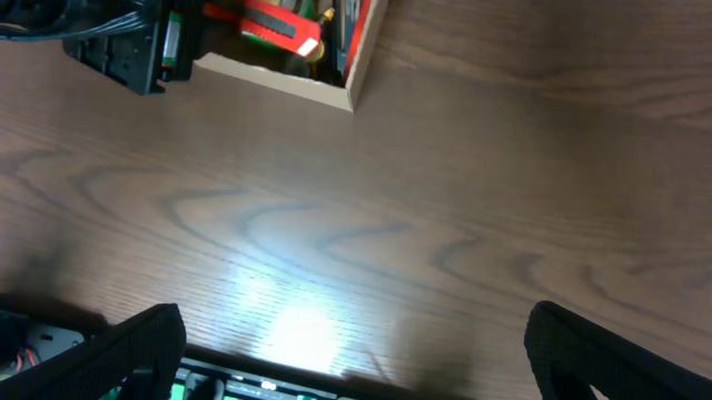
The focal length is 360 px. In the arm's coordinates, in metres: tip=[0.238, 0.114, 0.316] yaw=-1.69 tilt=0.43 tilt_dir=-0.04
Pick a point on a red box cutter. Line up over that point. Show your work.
Red box cutter: at (260, 20)
Where the gripper would land: (364, 227)
Error right in the image ≈ -0.071 m
Error up in the image ≈ 0.157 m
Image right, in the arm's axes = (cos(yaw), sin(yaw)) = (cos(-1.69), sin(-1.69)) = (-0.119, -0.993)
Image up, in the arm's axes = (-sin(yaw), cos(yaw)) = (0.993, -0.119)
Move = error right · image right + error up · image up = -0.071 · (-0.119, -0.993) + 0.157 · (0.993, -0.119) = (0.164, 0.052) m
Goal = tip + move = (0.238, 0.114) + (0.164, 0.052) = (0.402, 0.166) m
Distance to move = √(0.164² + 0.052²) = 0.172 m
Lined up to begin with (within 0.02 m)? 0.172 ≥ 0.02, so no
